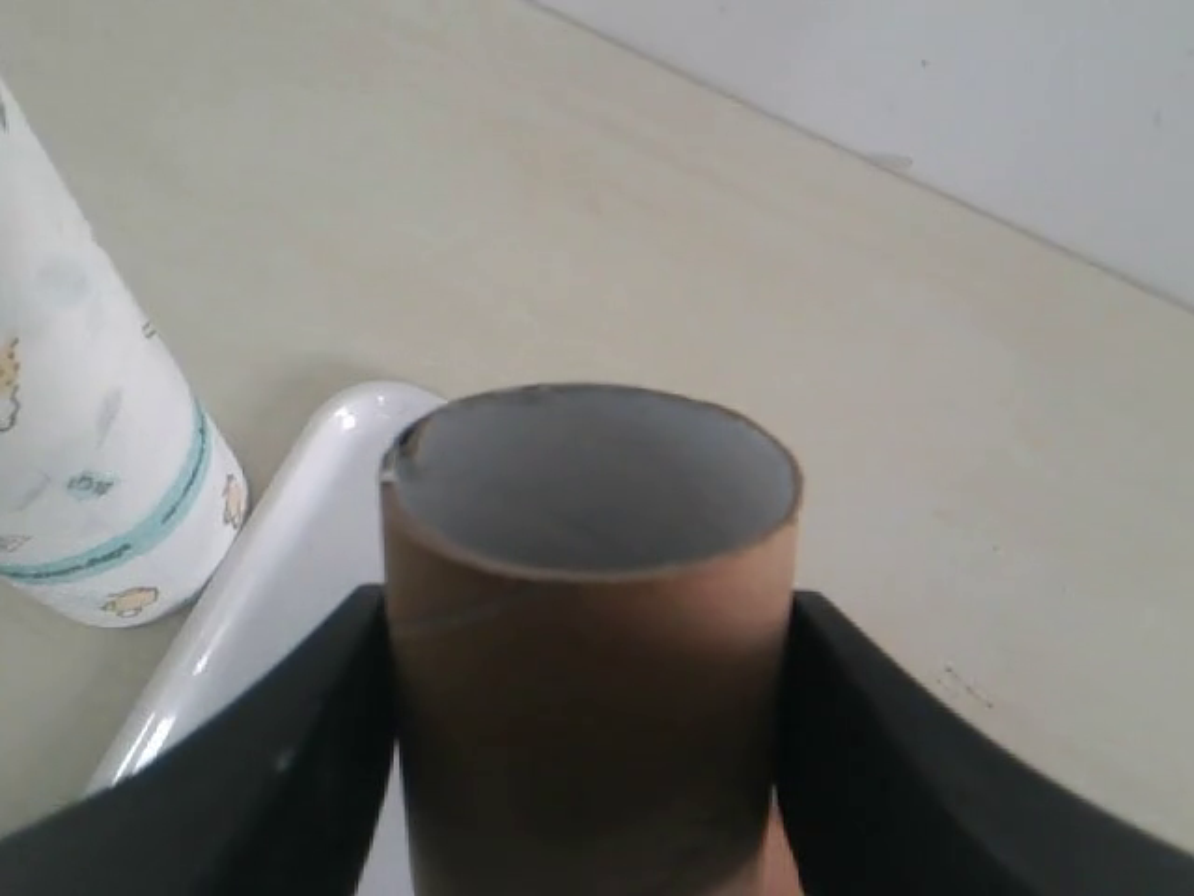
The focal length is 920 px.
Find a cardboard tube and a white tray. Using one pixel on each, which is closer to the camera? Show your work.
Cardboard tube: pixel (610, 652), depth ~ 8.6 cm
White tray: pixel (308, 546), depth ~ 36.4 cm
Depths: 8.6 < 36.4
Closer to the camera: cardboard tube
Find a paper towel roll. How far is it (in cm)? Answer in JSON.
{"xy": [122, 480], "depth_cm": 26.2}
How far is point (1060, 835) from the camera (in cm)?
6.8
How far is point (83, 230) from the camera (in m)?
0.22
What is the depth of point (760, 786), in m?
0.11
